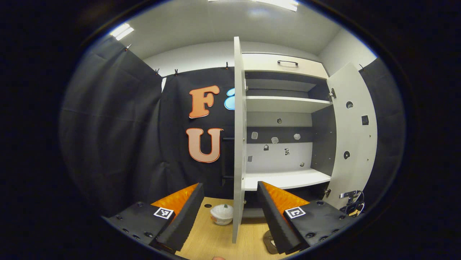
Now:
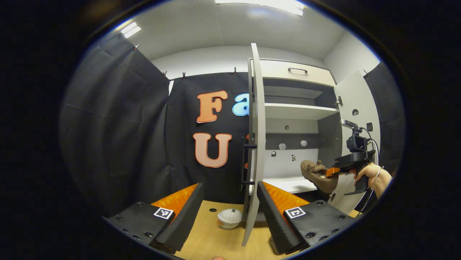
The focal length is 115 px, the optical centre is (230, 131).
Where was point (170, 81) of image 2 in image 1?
[163, 78]
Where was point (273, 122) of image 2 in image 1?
[264, 116]
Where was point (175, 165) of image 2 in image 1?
[170, 161]
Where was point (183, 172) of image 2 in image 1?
[177, 167]
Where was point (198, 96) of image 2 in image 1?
[191, 92]
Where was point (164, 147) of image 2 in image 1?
[158, 144]
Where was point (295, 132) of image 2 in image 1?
[288, 125]
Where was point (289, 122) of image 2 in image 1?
[281, 115]
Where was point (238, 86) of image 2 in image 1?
[230, 81]
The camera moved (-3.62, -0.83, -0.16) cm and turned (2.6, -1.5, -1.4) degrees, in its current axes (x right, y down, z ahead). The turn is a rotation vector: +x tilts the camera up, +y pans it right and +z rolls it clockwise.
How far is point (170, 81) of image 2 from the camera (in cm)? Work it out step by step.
Same point in image 1: (163, 78)
Lens distortion: too large to triangulate
Depth by eye ≈ 100.1 cm
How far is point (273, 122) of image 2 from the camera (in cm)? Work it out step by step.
Same point in image 1: (264, 116)
Lens distortion: small
Corrected for the turn = (264, 116) rotated by (-2.6, 1.5, 1.4) degrees = (267, 122)
Disparity in x = 267 - 273 = -6 px, too small to triangulate
Depth by eye ≈ 71.6 cm
